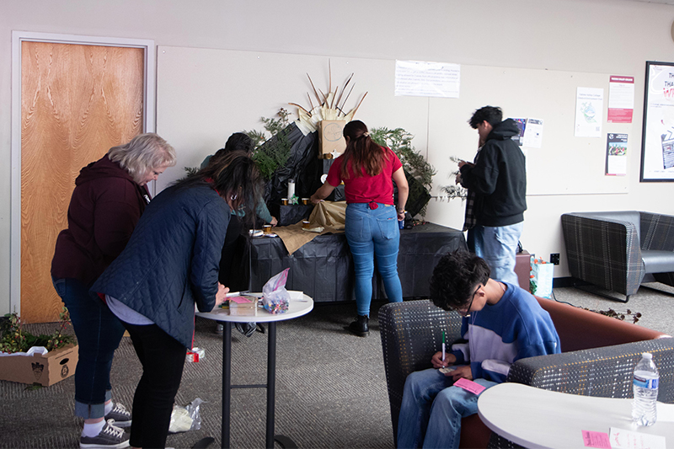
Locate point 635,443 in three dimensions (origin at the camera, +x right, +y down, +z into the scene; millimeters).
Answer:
(671, 492, 1236)

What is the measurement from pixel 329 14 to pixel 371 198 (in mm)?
1719

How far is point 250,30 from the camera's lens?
13.7ft

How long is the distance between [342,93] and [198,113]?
44.8 inches

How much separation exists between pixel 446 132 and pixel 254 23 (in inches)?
71.8

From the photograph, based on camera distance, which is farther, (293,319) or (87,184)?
(293,319)

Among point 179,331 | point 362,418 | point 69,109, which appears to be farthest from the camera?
point 69,109

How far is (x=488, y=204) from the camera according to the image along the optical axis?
3766 mm

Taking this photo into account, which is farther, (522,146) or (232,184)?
(522,146)

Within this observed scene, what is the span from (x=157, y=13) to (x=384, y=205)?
2160 millimetres

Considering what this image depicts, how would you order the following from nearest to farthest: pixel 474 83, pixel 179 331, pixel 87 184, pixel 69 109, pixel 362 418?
pixel 179 331
pixel 87 184
pixel 362 418
pixel 69 109
pixel 474 83

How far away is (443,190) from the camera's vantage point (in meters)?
4.77

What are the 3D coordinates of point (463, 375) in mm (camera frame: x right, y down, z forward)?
(432, 513, 1874)

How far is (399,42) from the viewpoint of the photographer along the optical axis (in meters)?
4.55

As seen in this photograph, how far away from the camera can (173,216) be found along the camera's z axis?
168cm

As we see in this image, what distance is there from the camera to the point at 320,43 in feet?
14.3

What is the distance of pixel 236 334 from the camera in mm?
3762

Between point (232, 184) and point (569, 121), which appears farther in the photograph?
point (569, 121)

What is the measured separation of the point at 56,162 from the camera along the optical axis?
3.92 metres

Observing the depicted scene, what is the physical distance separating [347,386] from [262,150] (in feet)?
6.39

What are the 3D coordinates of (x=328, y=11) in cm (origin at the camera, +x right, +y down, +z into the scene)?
(-6, -168, 434)

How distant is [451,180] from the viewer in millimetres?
4785

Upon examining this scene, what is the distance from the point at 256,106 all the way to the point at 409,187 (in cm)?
136
